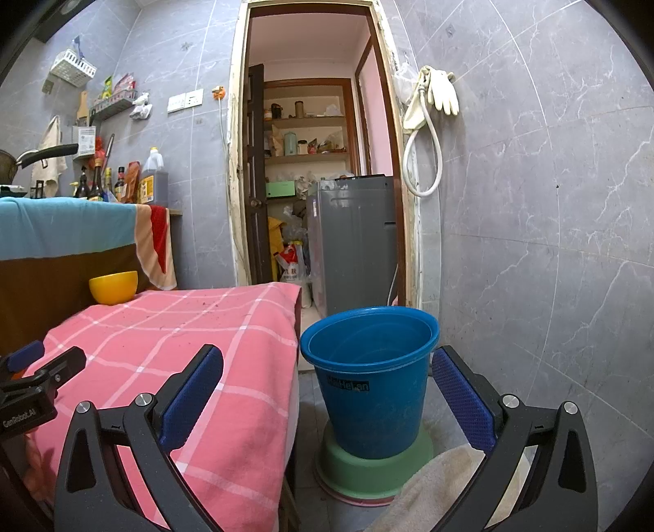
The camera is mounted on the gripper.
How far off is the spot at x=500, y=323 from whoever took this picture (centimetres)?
63.0
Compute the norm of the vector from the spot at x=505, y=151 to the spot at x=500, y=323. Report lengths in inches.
20.3
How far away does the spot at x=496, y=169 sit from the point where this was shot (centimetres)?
57.1
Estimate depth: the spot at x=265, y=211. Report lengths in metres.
1.699
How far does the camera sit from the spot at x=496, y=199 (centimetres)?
60.5
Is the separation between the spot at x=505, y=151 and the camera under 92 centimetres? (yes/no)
Yes
